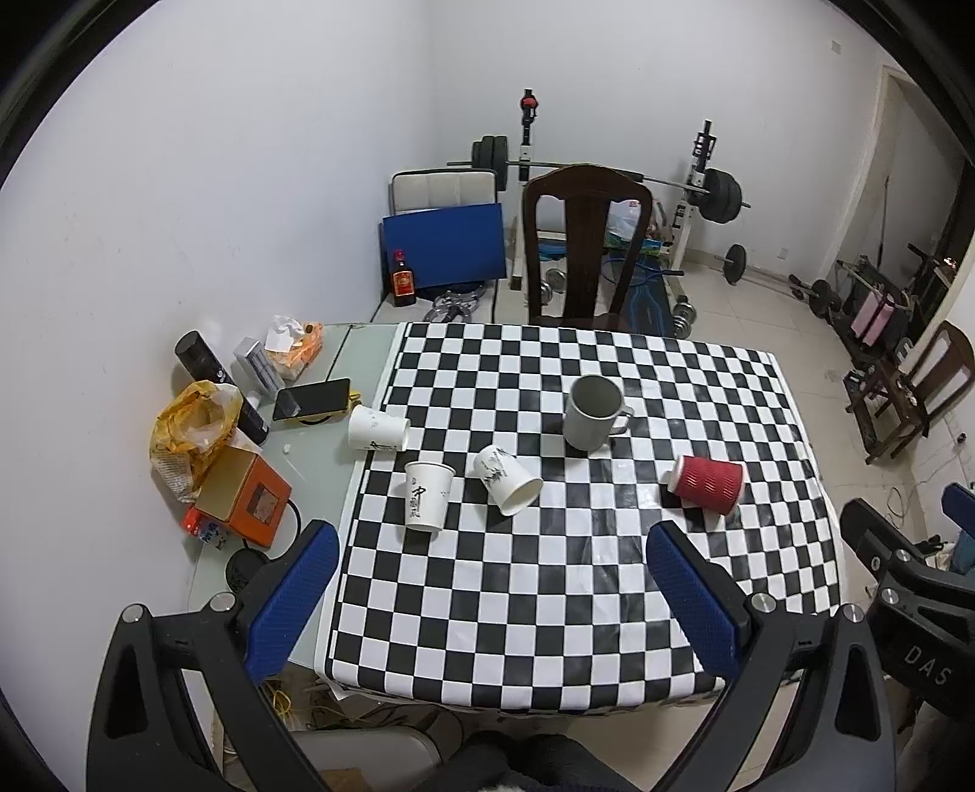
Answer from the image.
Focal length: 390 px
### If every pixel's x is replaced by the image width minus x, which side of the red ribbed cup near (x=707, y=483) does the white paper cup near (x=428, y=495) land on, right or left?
right

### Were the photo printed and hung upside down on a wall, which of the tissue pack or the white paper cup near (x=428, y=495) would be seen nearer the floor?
the tissue pack

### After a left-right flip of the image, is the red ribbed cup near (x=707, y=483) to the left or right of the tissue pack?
left

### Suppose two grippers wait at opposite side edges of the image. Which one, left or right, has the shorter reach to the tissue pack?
left

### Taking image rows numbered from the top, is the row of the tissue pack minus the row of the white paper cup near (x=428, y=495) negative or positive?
negative

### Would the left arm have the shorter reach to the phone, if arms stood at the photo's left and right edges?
yes

